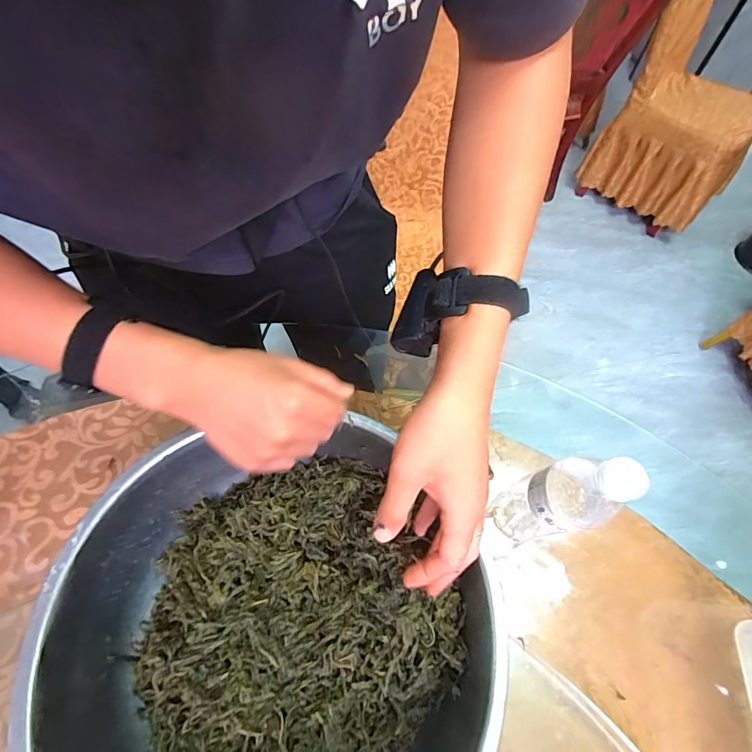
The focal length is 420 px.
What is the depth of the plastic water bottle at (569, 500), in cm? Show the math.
Edges: (500, 532), (639, 463)
Physical size: about 15.2 cm
Size in pixels = sqrt((639 - 500)^2 + (532 - 463)^2) = 155 px
Depth = focal length * physical size / size in pixels = 420 * 15.2 / 155 = 41.2 cm
